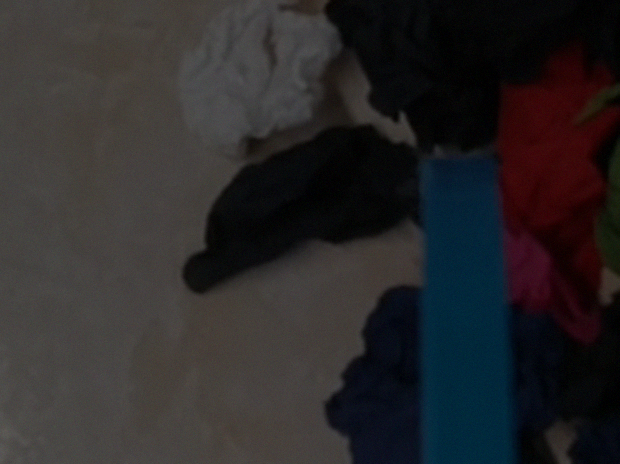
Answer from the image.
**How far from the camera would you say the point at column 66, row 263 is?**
12.7 inches

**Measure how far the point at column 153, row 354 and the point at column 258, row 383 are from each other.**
1.2 inches

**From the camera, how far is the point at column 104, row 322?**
12.3 inches

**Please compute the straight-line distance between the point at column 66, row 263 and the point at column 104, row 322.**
0.8 inches

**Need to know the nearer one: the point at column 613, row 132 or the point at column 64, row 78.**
the point at column 613, row 132

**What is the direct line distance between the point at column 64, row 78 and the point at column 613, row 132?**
6.2 inches

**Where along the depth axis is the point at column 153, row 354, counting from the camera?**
12.1 inches

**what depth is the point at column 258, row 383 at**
11.8 inches

